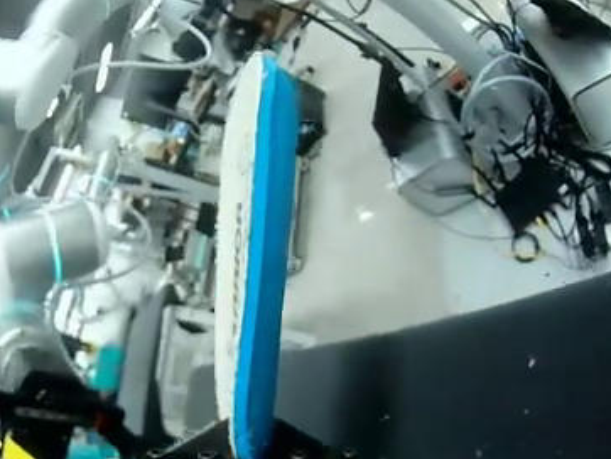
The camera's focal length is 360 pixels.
Operator: In this picture, how far from the camera is the surface at (211,385)?
Robot: 58 centimetres.
Operator: The surface at (436,404) or the surface at (351,76), farther from camera?
Robot: Looks like the surface at (351,76).
Operator: Could you estimate how far the surface at (475,157) is from the camera?
Robot: About 86 centimetres.
Operator: I'd like to know the distance between the surface at (436,404) and the surface at (351,76).
Robot: ~214 centimetres
Operator: Depth of the surface at (292,242) from the viewer?
Robot: Somewhere near 218 centimetres.
